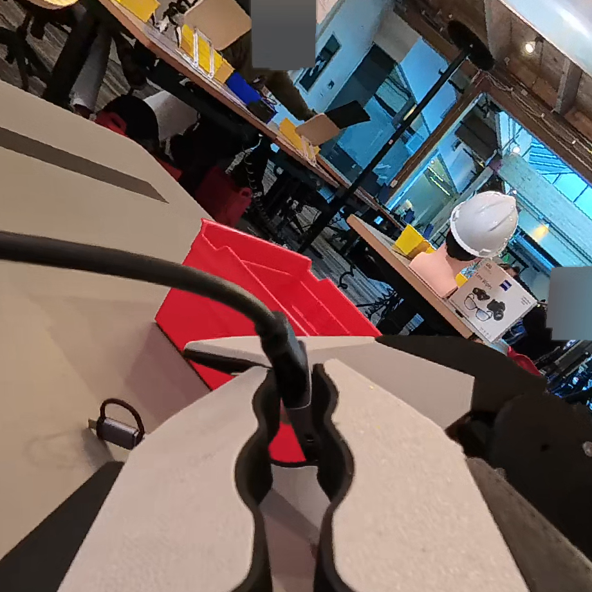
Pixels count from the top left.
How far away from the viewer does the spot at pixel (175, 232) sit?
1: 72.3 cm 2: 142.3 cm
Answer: 1
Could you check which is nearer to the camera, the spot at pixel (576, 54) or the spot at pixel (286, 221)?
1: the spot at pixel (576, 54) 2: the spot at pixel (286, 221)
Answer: 1
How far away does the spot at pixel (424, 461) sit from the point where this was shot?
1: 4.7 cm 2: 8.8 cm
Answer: 2
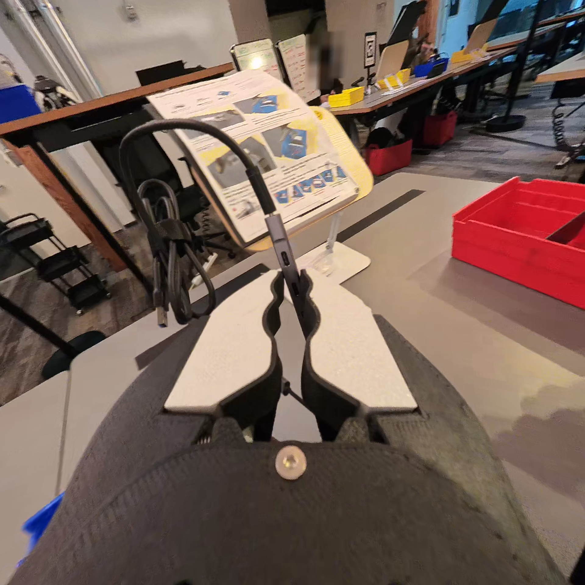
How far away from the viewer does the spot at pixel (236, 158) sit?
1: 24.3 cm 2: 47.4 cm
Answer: 2
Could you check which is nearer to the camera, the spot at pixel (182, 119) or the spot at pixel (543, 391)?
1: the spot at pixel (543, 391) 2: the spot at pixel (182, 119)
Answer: 2
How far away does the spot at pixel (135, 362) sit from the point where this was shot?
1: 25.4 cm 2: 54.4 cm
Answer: 2
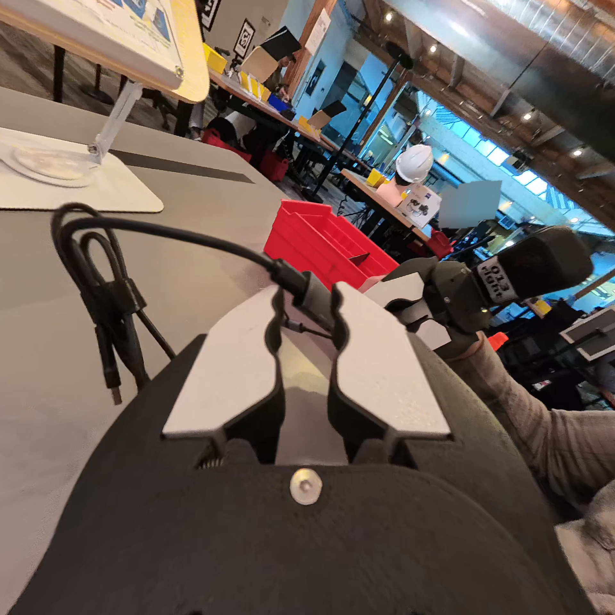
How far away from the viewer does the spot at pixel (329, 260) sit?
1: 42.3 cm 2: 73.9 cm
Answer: 1
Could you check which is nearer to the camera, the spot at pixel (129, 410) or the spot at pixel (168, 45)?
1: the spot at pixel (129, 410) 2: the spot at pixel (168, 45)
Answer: 1
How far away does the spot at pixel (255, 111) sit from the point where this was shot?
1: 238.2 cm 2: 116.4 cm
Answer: 1
